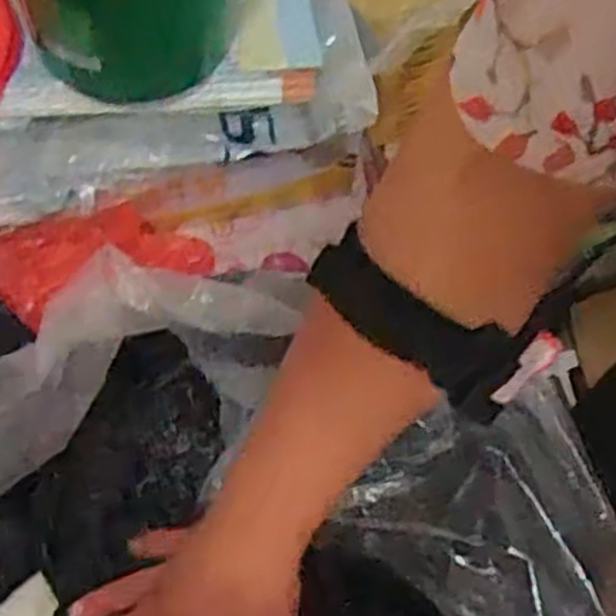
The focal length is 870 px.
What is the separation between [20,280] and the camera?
0.711m

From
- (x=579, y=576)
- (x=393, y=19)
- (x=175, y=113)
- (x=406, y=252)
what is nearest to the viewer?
(x=406, y=252)

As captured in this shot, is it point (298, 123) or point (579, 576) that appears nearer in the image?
point (579, 576)

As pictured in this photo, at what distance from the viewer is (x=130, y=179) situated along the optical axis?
26.57 inches

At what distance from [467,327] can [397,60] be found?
470 millimetres

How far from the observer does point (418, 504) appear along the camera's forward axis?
0.472m

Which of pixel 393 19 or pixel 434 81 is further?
pixel 434 81

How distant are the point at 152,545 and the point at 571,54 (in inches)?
14.69

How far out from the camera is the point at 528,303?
0.356 meters

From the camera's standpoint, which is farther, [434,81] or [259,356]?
[434,81]

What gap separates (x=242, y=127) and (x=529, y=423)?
354mm

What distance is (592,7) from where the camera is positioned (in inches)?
10.16

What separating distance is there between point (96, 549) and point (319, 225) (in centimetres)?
35.5

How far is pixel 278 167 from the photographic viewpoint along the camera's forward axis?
2.421 feet

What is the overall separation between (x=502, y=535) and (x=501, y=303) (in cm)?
16.4

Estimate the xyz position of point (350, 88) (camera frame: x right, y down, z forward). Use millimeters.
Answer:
(35, -182, 720)

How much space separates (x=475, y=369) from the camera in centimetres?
36.3

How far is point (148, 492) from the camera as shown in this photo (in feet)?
2.022

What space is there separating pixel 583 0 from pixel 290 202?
0.546 metres

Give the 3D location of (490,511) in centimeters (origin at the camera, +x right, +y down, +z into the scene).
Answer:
(9.5, 10.6, 46.3)

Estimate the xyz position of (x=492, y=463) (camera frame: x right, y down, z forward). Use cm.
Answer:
(9.6, 8.0, 46.1)

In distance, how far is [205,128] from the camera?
70.3 centimetres

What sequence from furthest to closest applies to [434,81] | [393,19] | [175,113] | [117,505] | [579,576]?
[434,81] → [393,19] → [175,113] → [117,505] → [579,576]
